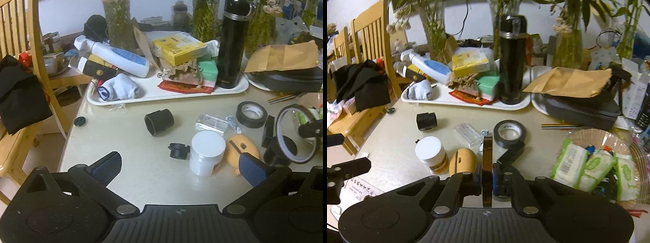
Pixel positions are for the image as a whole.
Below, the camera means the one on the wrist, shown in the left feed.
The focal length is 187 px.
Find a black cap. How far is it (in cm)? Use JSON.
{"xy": [159, 122], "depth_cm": 34.2}
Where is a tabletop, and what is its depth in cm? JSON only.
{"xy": [132, 157], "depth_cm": 32.2}
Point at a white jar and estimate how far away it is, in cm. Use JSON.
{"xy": [207, 155], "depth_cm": 25.7}
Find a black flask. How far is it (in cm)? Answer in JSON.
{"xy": [232, 42], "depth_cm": 40.1}
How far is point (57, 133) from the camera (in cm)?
91.1
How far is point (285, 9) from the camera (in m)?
0.904
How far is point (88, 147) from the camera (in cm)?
33.2
